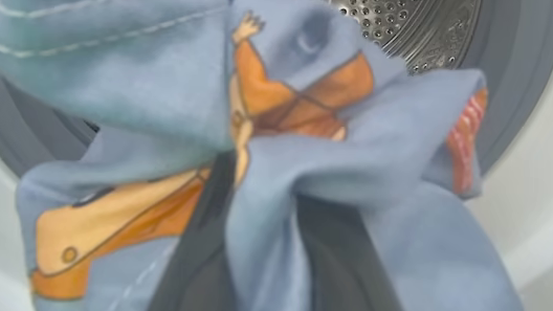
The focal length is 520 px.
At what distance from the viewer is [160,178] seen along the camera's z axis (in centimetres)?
9.5

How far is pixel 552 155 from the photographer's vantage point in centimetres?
31.1

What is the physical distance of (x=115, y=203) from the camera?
97mm

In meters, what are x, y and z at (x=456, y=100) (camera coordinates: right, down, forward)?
(0.032, -0.010, 0.089)

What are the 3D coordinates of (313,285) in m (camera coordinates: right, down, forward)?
(0.005, 0.017, 0.074)

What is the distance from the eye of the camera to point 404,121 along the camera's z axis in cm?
8.2

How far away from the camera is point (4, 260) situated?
0.33 m

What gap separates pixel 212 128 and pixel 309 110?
16 millimetres

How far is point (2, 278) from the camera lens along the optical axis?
0.34m

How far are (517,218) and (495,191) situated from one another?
0.03 m

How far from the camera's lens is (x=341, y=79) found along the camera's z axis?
8.1cm

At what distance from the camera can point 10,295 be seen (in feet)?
1.13

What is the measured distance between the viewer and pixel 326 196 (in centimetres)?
7.8

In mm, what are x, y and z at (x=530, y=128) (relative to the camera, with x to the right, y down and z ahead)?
(150, -16, 300)
